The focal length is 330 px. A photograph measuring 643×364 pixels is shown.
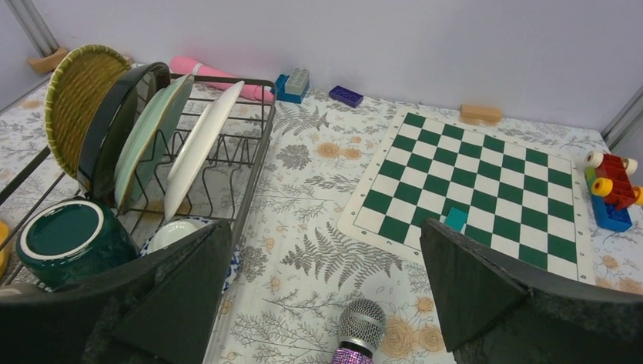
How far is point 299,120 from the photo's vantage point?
0.63 meters

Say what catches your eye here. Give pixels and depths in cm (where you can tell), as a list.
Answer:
- mug [66, 236]: 32.1 cm
- rack [255, 128]

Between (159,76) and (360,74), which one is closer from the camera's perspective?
(159,76)

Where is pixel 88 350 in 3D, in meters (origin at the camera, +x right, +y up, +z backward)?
(-0.044, -0.032, -0.062)

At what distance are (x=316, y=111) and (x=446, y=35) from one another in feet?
0.87

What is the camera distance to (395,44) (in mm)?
603

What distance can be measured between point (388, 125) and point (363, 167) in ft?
0.42

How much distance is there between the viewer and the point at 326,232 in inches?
18.23

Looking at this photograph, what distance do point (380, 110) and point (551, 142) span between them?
0.32m

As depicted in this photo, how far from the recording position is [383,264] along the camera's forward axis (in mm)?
432

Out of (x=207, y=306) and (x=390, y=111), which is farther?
(x=390, y=111)

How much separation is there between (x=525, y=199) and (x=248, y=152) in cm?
45.0

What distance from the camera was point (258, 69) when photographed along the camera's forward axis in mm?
703

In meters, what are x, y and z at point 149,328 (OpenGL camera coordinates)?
(-0.043, -0.036, -0.082)

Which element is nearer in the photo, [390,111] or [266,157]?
[266,157]

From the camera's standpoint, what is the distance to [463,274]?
10.1cm

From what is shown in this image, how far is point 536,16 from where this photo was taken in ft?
1.71

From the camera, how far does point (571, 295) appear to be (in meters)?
0.06
